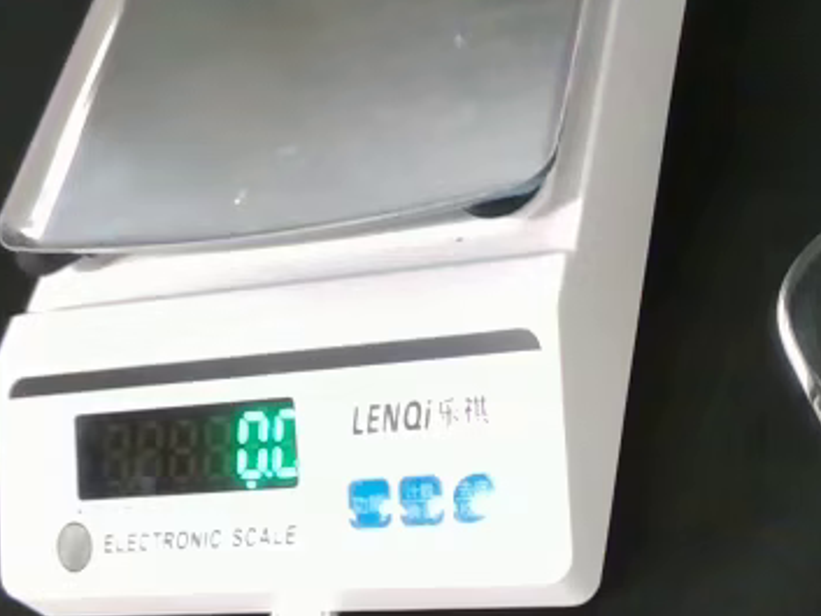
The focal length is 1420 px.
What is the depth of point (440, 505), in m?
0.38
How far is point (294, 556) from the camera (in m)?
0.39
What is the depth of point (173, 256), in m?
0.42
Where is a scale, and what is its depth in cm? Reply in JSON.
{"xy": [331, 205], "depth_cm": 39.3}
